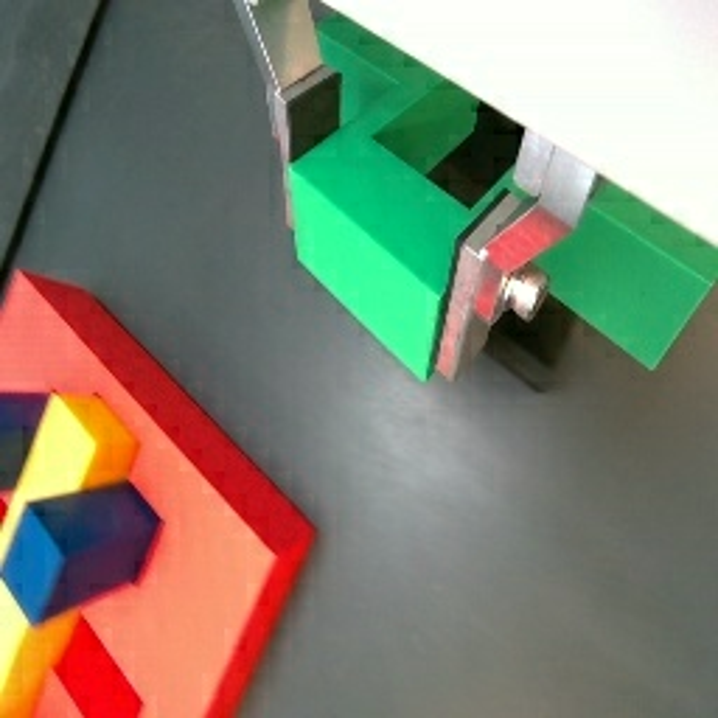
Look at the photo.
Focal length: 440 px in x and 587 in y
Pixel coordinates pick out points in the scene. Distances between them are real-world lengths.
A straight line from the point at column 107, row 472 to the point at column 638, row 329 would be 25.1 cm long.
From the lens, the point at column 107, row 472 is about 23.6 cm away.
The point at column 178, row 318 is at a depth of 31.0 cm.
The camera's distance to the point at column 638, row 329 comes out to 14.6 cm.
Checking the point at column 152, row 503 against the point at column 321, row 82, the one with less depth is the point at column 321, row 82.
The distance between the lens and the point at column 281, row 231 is 28.6 cm.
